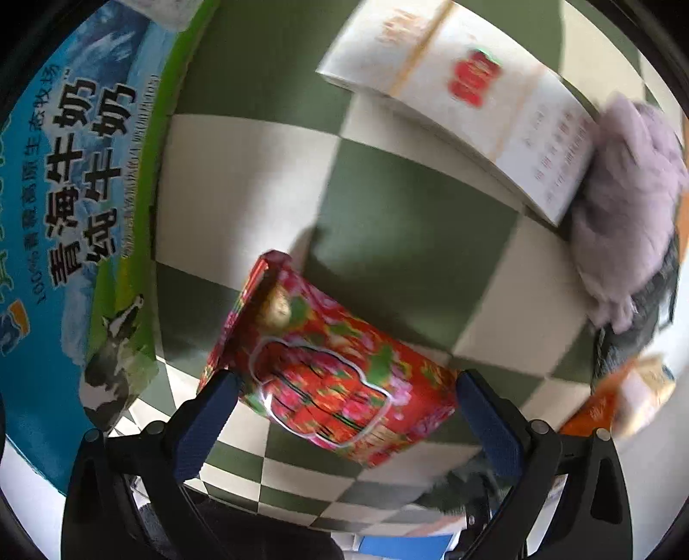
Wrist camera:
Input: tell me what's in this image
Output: Two gripper fingers are either side of a shiny red flowery packet on a green and cream checked cloth, with a blue milk carton on the left, and a white box and a greyish-purple soft toy toward the upper right.
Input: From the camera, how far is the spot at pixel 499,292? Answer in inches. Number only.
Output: 3.8
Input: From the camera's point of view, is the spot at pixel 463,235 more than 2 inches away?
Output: yes
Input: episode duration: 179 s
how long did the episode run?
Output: 179 s
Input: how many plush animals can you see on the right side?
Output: Just one
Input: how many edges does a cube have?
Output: 12 edges
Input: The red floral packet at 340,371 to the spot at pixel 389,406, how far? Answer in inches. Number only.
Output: 1.0
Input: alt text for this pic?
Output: A wrist-camera view of a gripper around a small packet on a checkered surface, with a box, a carton and a plush toy nearby.
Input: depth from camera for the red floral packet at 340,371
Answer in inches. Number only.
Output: 3.7
